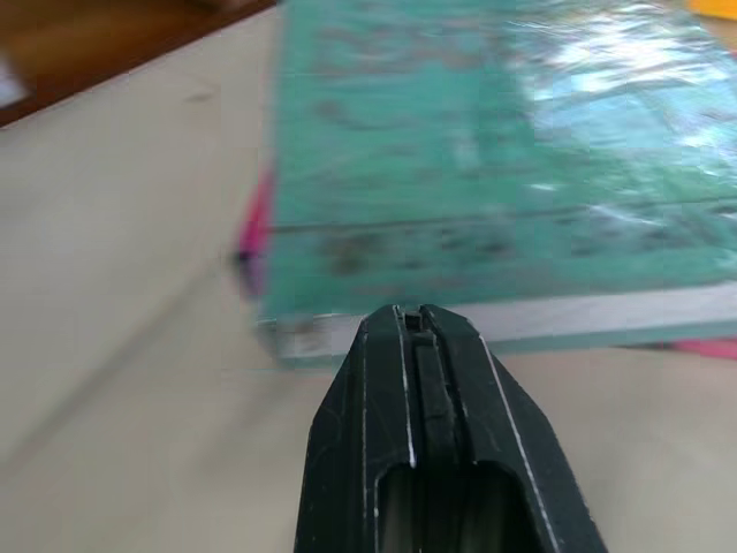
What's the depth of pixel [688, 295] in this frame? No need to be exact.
11 centimeters
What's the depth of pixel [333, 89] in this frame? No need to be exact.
16 centimeters
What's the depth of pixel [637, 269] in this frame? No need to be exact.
11 centimeters
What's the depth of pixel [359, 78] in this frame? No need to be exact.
16 centimeters
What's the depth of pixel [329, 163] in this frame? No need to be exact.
14 centimeters
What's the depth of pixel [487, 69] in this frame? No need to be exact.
16 centimeters
